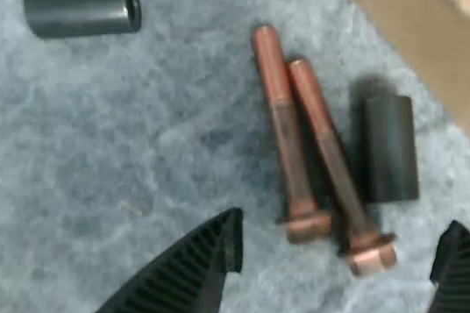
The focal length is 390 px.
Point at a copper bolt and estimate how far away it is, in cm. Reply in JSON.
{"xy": [309, 223], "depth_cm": 13.1}
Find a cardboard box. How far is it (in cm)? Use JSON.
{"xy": [457, 62], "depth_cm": 12.9}
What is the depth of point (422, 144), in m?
0.15
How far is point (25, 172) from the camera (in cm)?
14.3
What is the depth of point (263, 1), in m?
0.16
